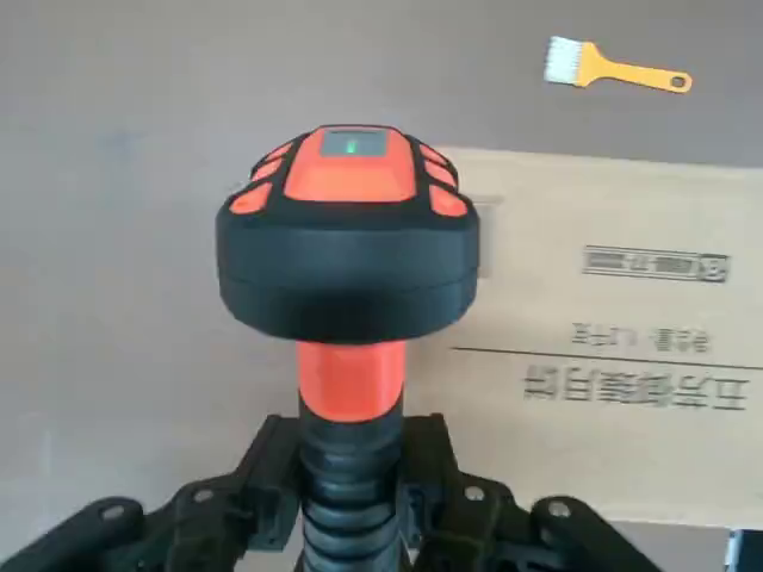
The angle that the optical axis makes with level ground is 85 deg.
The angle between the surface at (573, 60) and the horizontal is 1 deg.
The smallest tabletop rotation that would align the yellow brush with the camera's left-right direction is 10 deg.
